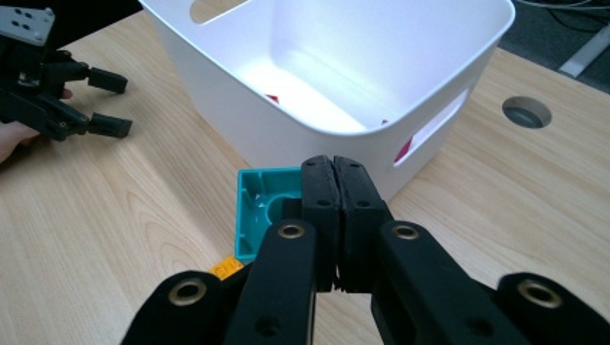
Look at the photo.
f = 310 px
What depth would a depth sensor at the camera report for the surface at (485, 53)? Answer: 186 mm.
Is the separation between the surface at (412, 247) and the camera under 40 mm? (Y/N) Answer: N.
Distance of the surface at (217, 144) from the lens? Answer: 348 mm.
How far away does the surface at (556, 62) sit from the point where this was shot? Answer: 1301 mm.
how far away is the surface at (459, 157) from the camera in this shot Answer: 316 mm.
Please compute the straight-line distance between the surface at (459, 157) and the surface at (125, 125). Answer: 362 mm.
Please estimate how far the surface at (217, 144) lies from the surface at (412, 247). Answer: 310 mm.
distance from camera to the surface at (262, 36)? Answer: 382 mm.
